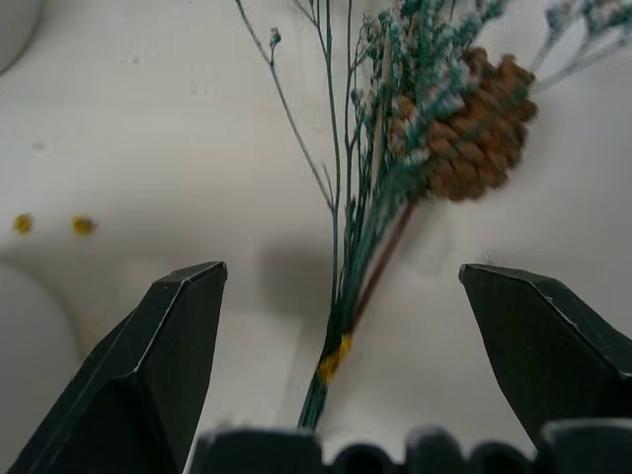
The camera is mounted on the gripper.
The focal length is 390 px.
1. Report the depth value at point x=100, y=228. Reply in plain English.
Point x=100, y=228 sits 141 mm from the camera.
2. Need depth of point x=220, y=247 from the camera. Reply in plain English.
Measured from the camera, point x=220, y=247 is 134 mm away.
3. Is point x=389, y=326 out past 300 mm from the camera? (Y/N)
N
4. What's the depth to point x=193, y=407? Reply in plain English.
The picture puts point x=193, y=407 at a depth of 74 mm.
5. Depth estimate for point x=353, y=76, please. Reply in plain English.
The camera's distance to point x=353, y=76 comes out to 134 mm.
